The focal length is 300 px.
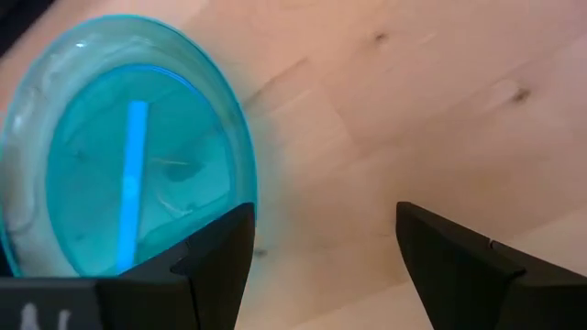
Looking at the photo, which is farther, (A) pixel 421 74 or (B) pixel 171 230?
(B) pixel 171 230

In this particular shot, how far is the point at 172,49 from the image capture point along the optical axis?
0.125 meters

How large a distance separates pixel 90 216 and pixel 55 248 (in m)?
0.031

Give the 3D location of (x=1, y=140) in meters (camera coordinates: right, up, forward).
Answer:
(-0.160, 0.015, 0.159)

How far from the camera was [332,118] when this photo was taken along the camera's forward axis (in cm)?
10.9

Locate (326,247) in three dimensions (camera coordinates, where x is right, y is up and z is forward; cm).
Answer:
(1.1, -2.9, 11.0)

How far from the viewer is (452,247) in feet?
0.238

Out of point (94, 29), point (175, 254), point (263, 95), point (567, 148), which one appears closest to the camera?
point (175, 254)

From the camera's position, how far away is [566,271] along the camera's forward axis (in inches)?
2.35

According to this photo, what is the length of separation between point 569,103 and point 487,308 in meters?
0.068

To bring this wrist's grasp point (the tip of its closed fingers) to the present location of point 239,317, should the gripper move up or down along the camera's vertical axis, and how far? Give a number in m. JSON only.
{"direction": "down", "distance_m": 0.043}

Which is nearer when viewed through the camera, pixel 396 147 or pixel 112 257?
pixel 396 147

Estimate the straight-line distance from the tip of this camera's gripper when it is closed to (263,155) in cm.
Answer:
3.4

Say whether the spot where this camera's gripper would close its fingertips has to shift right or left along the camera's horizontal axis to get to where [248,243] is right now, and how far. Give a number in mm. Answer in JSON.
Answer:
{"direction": "left", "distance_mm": 25}

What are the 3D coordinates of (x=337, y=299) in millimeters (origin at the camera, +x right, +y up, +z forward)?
(15, -48, 109)

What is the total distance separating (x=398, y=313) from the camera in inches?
4.04

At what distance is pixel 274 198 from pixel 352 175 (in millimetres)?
32

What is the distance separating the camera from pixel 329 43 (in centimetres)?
10.8

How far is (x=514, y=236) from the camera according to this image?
0.092 m

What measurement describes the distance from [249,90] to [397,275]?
0.088 metres

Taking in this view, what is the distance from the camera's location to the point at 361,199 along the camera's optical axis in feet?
0.348

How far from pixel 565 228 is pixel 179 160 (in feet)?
0.453

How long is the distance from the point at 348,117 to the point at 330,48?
2.6 centimetres

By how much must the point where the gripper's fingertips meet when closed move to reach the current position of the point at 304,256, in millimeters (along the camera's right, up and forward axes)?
(-7, -14, 4)

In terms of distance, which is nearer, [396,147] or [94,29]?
[396,147]

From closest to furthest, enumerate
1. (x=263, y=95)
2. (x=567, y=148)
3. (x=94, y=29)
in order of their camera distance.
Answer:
(x=567, y=148) → (x=263, y=95) → (x=94, y=29)

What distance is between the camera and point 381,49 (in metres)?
0.103
